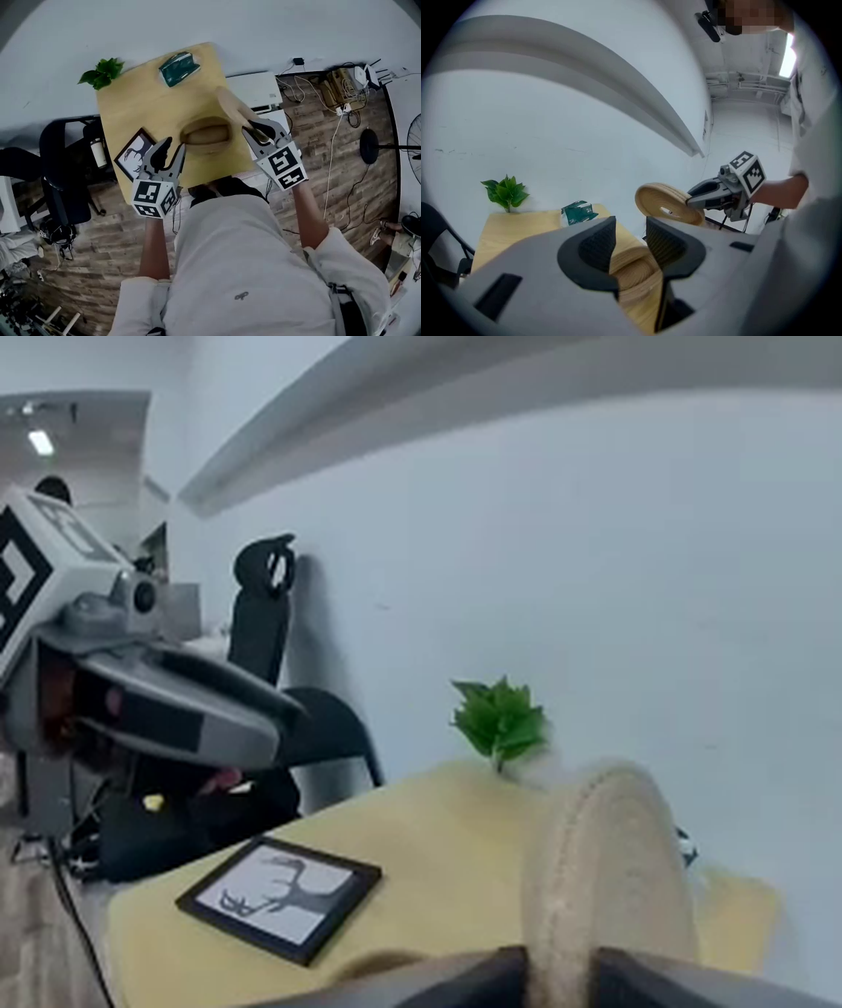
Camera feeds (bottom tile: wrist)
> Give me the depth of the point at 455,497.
Looks like 79.4 cm.
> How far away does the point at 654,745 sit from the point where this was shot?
The depth is 51.9 cm.
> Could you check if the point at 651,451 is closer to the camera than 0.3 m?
no
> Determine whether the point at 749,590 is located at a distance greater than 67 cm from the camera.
no
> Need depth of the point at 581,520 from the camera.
Around 58.2 cm.
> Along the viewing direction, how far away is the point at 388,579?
It's about 100.6 cm away.
